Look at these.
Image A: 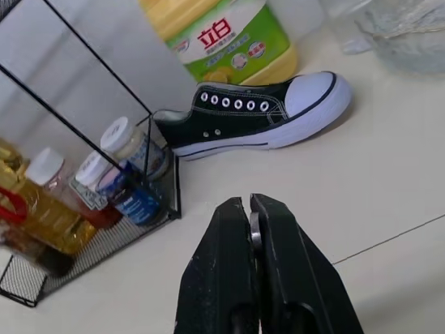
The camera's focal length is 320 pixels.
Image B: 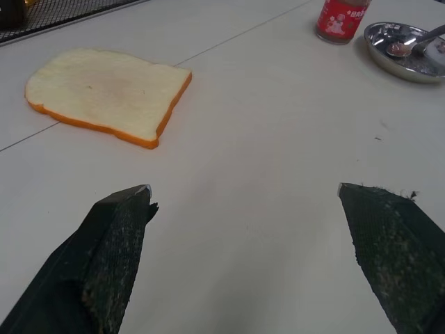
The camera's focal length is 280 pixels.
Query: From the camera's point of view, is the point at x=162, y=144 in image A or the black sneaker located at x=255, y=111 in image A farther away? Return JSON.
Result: {"answer": "point at x=162, y=144 in image A"}
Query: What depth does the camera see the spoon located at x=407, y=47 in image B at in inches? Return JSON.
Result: {"answer_in": 16.0}
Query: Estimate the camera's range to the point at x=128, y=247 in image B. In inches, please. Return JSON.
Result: {"answer_in": 3.0}
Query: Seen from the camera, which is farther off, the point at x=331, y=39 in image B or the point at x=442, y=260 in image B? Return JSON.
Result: {"answer": "point at x=331, y=39 in image B"}
